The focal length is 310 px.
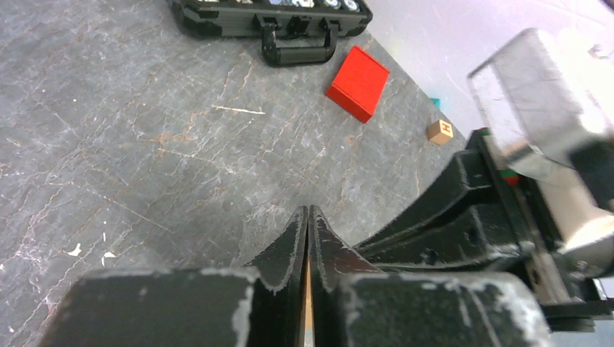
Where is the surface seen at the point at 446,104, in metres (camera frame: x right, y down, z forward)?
(0.281, -0.146, 0.651)

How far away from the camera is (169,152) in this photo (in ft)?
1.11

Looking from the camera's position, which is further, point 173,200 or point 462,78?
point 462,78

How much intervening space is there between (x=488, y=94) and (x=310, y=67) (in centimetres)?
43.1

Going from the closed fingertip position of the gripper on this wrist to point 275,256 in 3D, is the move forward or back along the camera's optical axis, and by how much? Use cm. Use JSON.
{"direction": "back", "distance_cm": 6.3}

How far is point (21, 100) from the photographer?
29.3 centimetres

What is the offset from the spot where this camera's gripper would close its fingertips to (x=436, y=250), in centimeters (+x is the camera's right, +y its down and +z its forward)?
(6.4, 2.0, 0.8)

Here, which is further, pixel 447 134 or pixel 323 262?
pixel 447 134

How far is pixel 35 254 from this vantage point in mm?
251

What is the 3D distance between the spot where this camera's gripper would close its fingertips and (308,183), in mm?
256

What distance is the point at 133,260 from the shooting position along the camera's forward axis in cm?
28.1

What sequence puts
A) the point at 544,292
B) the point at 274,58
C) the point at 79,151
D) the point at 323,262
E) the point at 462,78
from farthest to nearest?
the point at 462,78
the point at 274,58
the point at 79,151
the point at 544,292
the point at 323,262

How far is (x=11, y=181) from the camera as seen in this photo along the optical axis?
0.26 meters

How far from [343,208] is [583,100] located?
34.2 cm

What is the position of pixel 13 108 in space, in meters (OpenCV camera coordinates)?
(-0.276, -0.061, 0.287)

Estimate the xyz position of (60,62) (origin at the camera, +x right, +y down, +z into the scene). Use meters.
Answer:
(-0.263, -0.117, 0.324)

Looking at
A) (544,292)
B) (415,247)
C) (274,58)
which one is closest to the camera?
(544,292)

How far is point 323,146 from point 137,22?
0.28 meters

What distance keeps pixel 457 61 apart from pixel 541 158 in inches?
23.25

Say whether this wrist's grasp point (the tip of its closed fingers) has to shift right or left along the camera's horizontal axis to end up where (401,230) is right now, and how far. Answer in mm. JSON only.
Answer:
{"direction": "right", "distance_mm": 53}

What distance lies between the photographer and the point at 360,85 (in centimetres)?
50.0

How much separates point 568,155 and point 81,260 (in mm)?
330

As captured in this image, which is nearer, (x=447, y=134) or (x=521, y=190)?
(x=521, y=190)

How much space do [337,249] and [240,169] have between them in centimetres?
29.2

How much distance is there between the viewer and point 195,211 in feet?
1.06

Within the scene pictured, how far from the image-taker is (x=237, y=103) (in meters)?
0.41

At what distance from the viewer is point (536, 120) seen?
0.09m
